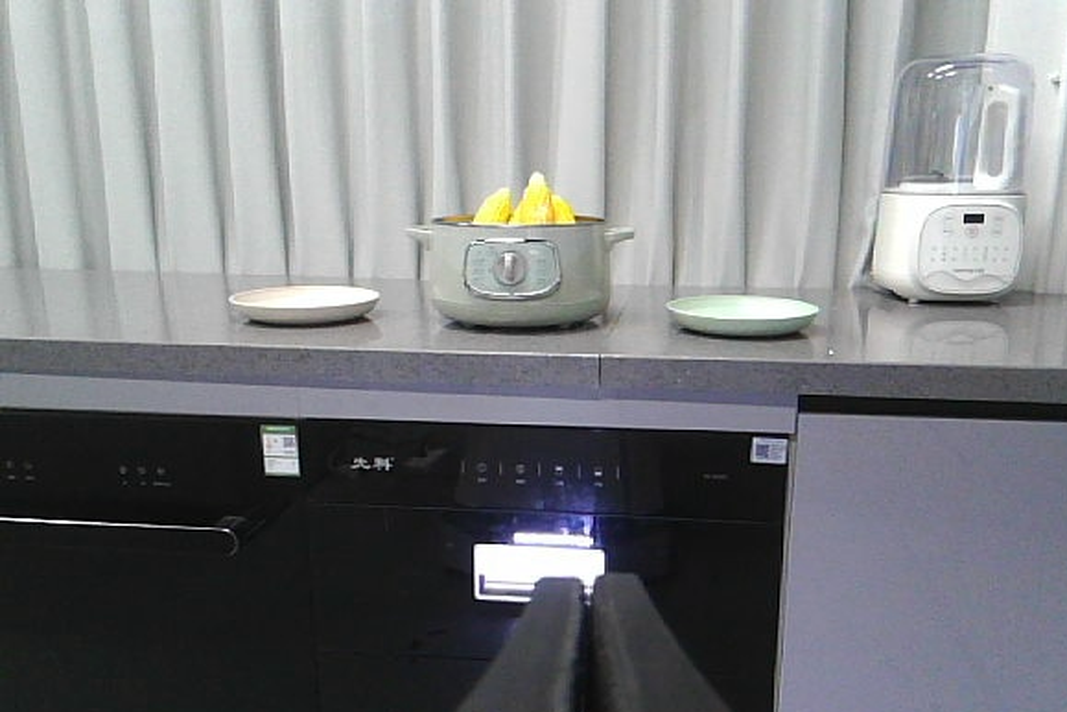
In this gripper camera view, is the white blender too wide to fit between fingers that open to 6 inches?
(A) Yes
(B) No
A
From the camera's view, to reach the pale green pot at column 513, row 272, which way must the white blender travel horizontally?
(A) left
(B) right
A
